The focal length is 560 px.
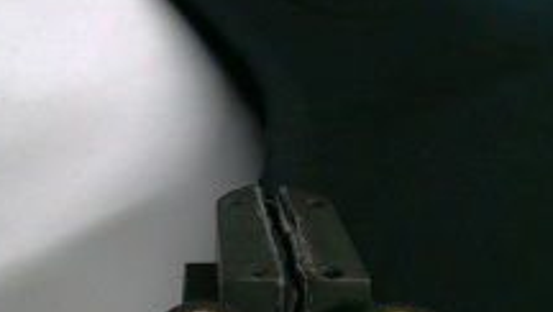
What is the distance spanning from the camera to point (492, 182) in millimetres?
249

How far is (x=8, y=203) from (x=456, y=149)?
0.184m

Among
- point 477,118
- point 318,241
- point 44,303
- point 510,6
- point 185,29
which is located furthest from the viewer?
point 510,6

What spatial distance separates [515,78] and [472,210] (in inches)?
4.46

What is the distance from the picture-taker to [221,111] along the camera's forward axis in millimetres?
203

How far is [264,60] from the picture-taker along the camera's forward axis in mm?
225

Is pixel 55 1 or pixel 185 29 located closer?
pixel 55 1

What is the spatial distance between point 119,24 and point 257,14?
66 millimetres

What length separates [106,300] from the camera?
0.460 feet

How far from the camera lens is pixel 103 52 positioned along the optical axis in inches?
7.58

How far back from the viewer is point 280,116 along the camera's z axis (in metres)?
0.206

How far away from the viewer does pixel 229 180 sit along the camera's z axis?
0.185m

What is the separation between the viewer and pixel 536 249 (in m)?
0.237

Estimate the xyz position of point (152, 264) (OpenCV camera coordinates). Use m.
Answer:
(-0.035, 0.031, 0.153)

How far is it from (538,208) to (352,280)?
0.671ft

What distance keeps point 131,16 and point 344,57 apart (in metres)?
0.097

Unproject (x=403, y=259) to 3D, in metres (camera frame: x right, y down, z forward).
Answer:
(0.044, 0.037, 0.200)

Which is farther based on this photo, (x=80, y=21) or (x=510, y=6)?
(x=510, y=6)

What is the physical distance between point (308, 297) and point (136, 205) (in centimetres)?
9.7

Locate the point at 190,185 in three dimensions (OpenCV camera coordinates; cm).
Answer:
(-2.8, 0.9, 17.6)

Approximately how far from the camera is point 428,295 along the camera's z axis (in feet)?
0.642

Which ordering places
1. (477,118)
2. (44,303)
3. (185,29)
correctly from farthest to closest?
1. (477,118)
2. (185,29)
3. (44,303)

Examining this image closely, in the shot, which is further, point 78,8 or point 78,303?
point 78,8
